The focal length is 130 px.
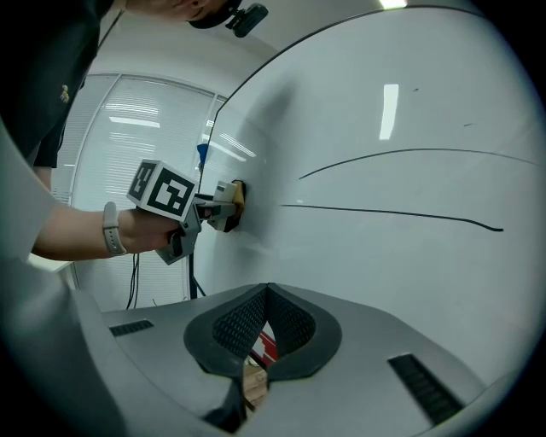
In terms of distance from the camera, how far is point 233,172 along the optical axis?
34.2 cm

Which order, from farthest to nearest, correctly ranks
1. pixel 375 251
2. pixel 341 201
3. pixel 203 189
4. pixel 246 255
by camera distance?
pixel 203 189 > pixel 246 255 > pixel 341 201 > pixel 375 251

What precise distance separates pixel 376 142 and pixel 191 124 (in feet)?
4.794

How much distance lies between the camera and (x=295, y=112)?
0.205 m

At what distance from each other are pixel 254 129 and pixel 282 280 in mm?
352

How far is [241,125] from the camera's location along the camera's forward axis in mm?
357

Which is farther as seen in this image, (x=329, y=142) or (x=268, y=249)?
(x=268, y=249)

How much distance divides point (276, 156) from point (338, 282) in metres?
0.225

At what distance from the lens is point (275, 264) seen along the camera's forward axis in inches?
8.06

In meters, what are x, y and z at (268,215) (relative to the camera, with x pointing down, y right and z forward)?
(-0.003, -0.008, 0.228)

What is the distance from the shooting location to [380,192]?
0.112 meters

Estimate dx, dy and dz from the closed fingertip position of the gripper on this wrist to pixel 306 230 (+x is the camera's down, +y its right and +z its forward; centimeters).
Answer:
(-3.6, 5.3, 6.6)

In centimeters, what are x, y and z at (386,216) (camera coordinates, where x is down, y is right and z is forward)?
(-0.1, 11.7, 10.7)

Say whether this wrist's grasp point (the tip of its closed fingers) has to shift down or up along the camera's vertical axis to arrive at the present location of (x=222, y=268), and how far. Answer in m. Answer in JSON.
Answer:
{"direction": "down", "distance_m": 0.090}

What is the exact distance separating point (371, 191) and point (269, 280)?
201mm

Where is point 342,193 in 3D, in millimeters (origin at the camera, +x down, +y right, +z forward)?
(-29, 84, 143)

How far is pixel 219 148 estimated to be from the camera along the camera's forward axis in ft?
1.472

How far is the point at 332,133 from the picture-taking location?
15.5 cm

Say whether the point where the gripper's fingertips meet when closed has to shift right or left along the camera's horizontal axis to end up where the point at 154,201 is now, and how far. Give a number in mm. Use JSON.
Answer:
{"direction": "left", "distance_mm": 148}

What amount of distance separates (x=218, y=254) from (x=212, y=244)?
5.4cm

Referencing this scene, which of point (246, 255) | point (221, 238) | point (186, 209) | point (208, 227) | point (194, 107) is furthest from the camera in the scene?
point (194, 107)

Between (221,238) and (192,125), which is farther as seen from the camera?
(192,125)

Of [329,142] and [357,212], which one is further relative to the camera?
[329,142]

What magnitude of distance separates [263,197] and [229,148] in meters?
0.271

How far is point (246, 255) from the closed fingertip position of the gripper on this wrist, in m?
0.166

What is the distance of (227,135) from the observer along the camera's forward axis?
422 millimetres

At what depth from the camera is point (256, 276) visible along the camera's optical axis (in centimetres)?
23.3
